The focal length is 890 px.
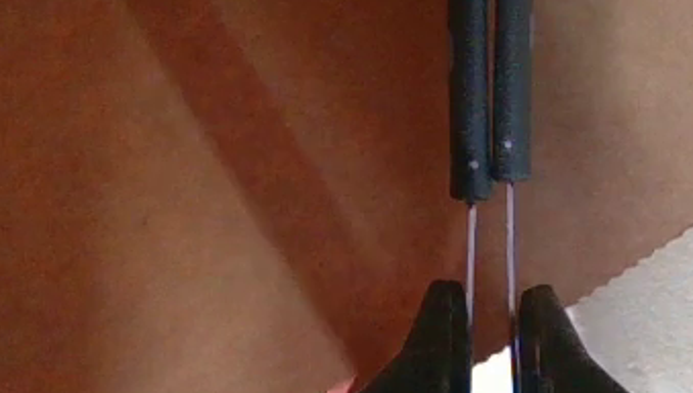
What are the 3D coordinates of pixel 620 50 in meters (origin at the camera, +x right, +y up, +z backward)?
(0.044, 0.024, -0.137)

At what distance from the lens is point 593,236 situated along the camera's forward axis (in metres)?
0.15

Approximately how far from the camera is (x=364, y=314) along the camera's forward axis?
0.517 feet

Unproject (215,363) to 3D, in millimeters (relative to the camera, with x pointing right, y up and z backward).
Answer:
(-23, -31, -169)

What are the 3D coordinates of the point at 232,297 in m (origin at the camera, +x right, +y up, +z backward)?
(-0.020, -0.018, -0.166)

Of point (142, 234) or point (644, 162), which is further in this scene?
point (142, 234)

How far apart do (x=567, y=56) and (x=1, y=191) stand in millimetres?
106

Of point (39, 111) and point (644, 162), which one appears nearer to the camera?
point (644, 162)

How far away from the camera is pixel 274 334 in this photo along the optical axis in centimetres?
16.4

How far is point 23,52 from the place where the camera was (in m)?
0.17

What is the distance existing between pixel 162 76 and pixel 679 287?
0.10 metres

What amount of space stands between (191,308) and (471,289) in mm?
53

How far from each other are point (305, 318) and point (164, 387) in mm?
31

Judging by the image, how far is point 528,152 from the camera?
5.15 inches

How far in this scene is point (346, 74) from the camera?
154 mm

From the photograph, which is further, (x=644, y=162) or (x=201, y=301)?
(x=201, y=301)

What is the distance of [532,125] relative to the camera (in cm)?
14.4

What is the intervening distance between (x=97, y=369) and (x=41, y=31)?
0.204 feet

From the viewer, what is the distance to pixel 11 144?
173mm

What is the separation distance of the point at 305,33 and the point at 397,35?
0.052 feet

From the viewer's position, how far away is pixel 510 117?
130 mm
